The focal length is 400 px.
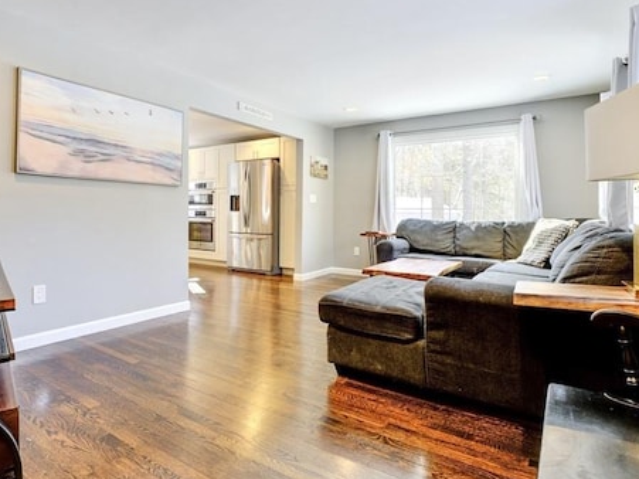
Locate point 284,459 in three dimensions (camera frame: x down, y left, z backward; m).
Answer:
(0.85, 0.15, -1.59)

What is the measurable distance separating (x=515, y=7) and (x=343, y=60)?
1317 millimetres

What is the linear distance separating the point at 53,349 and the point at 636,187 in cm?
338

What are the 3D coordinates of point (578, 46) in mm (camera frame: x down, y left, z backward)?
(-1541, -2037, -3305)

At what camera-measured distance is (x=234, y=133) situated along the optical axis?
6281mm

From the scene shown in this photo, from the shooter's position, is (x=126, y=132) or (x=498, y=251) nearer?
(x=126, y=132)

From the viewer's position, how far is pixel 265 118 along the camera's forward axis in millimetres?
4771

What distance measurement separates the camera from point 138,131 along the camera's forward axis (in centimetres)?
317

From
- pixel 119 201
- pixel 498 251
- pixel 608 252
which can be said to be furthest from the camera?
pixel 498 251

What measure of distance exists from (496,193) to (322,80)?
275 cm

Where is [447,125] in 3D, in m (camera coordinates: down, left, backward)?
(-1.53, -1.67, -5.45)

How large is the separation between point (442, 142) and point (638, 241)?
4188 millimetres

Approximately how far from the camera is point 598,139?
156cm

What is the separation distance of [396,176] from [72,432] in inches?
199

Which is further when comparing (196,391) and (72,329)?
(72,329)

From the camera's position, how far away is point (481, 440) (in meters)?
1.80

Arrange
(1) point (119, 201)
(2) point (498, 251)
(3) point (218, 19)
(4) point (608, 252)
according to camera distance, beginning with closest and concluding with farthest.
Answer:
(4) point (608, 252) → (3) point (218, 19) → (1) point (119, 201) → (2) point (498, 251)

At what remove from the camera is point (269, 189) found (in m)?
5.91

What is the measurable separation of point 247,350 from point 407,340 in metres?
1.18

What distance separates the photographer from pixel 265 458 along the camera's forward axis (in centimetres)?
160

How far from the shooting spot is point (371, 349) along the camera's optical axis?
2237 mm

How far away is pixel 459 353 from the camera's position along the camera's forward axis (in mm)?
1983
